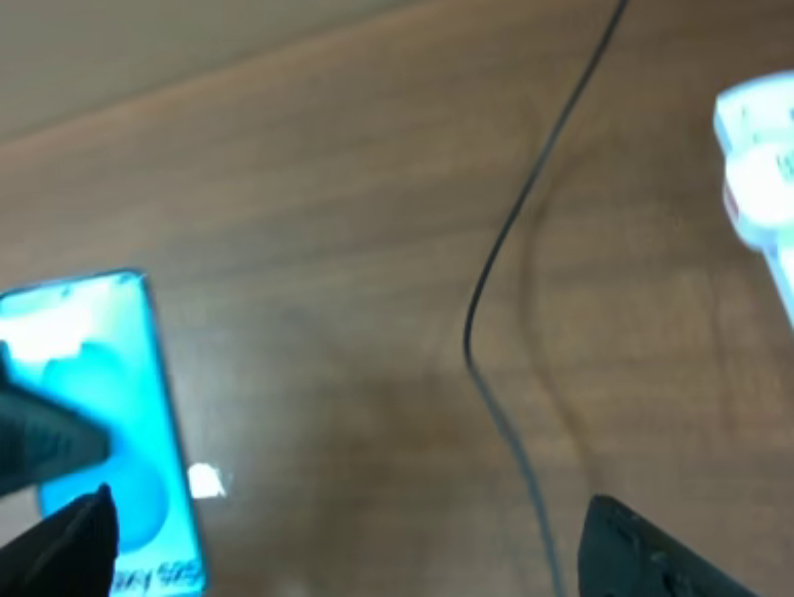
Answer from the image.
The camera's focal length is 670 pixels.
Q: What's the forward offset of the phone from the fingertips along the tool axis? (Unit: cm)
A: About 17.3cm
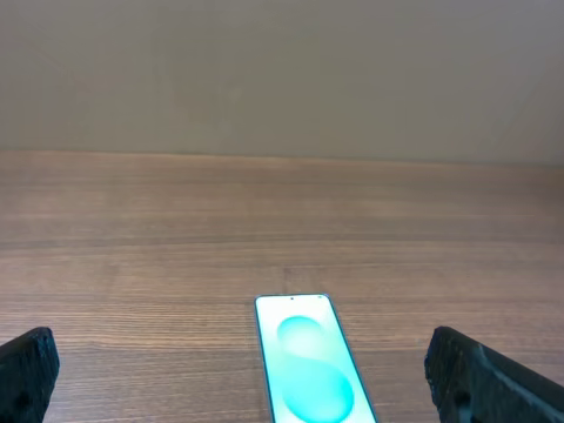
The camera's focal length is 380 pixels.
Q: What's the forward offset of the phone from the fingertips along the tool axis? (Unit: cm)
A: About 11.8cm
